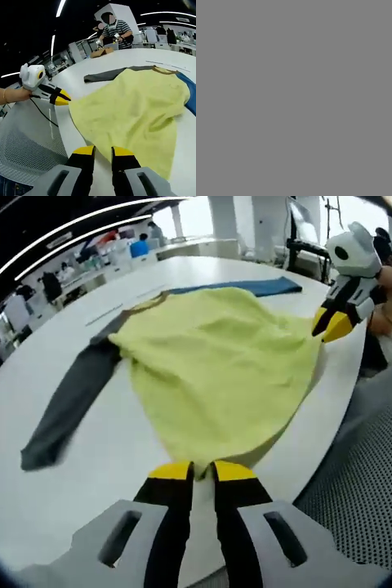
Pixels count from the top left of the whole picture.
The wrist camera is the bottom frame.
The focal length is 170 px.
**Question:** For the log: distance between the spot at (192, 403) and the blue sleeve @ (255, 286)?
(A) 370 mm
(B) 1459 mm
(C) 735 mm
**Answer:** (A) 370 mm

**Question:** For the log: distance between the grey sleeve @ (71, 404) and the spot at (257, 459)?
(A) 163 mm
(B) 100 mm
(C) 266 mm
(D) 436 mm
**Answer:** (C) 266 mm

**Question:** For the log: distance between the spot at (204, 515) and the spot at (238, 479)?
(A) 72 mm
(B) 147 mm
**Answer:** (A) 72 mm

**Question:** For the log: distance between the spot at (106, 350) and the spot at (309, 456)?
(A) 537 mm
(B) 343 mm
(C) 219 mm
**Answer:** (B) 343 mm

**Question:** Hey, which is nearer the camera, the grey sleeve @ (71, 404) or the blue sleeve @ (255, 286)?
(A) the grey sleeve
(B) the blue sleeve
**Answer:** (A) the grey sleeve

